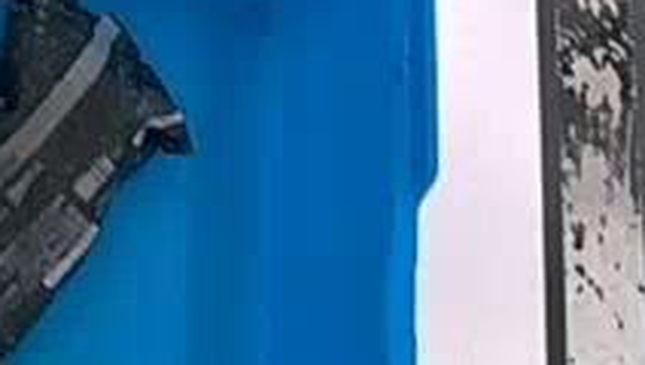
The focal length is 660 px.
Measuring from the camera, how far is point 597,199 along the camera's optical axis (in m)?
1.886

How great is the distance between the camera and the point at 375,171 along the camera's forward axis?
0.817 ft

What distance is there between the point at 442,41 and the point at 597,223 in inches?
64.89

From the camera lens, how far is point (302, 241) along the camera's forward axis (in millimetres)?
265

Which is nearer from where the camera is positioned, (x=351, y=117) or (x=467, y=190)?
(x=351, y=117)

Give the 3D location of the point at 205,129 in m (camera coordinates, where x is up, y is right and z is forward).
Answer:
(0.023, -0.051, 0.279)

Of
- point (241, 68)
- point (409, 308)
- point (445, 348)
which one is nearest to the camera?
point (409, 308)

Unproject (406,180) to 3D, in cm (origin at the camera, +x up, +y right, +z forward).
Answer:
(0.1, 2.9, 24.4)

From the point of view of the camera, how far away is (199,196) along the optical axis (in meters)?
0.273

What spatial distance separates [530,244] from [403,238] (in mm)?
192

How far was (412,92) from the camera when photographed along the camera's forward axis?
252 mm

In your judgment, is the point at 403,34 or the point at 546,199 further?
the point at 546,199

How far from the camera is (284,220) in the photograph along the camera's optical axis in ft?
0.894

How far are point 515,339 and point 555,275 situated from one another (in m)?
1.420

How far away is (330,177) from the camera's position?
26.3cm

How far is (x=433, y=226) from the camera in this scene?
35.5cm

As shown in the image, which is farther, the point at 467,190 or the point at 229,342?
the point at 467,190

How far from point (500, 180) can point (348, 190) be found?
0.169m

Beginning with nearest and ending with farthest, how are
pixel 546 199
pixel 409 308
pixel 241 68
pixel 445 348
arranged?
pixel 409 308, pixel 241 68, pixel 445 348, pixel 546 199

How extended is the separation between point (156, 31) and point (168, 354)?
0.136 metres

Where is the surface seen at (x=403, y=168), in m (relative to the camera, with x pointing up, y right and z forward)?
(0.005, 0.028, 0.245)

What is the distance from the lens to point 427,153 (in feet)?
0.816
